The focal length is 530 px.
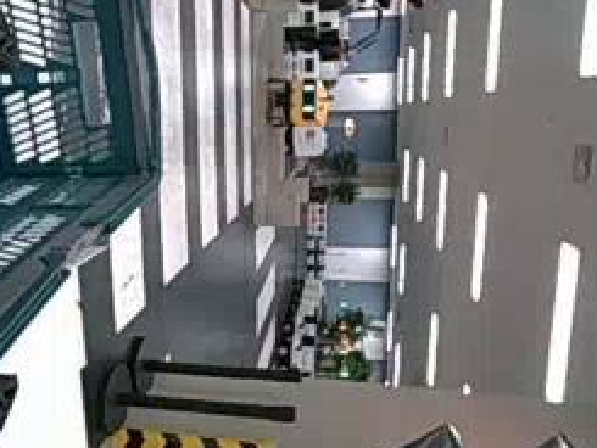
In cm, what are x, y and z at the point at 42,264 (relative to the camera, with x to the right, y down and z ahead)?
(-15.3, 2.4, 29.7)

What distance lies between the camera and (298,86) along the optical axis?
681.4cm

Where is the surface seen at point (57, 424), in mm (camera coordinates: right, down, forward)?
(-280, 235, 578)

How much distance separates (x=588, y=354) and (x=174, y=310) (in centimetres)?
272.8

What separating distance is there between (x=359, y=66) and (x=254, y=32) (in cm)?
674.4

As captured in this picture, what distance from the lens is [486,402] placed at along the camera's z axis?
9.865ft

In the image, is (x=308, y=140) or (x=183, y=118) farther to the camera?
(x=308, y=140)

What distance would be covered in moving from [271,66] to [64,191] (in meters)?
7.344

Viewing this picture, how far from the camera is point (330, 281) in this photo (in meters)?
13.244

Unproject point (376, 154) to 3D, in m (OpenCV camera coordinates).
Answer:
(1.729, -1.611, 12.657)

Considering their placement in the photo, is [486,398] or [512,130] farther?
[512,130]

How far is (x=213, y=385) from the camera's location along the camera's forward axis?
3.140 m

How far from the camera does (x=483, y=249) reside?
248.26 inches

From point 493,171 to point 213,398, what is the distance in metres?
4.287

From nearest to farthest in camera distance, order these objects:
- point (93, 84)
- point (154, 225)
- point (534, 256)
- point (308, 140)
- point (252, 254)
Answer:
1. point (93, 84)
2. point (154, 225)
3. point (534, 256)
4. point (252, 254)
5. point (308, 140)

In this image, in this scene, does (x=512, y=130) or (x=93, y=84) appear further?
(x=512, y=130)

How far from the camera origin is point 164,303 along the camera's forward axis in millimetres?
3264

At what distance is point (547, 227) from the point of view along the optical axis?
453.1 cm

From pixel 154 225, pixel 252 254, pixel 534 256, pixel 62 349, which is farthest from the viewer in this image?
pixel 252 254

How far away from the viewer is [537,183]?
4752mm

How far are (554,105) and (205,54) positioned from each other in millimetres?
2753

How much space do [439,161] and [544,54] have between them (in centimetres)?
432.4

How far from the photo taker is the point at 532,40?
499.1cm
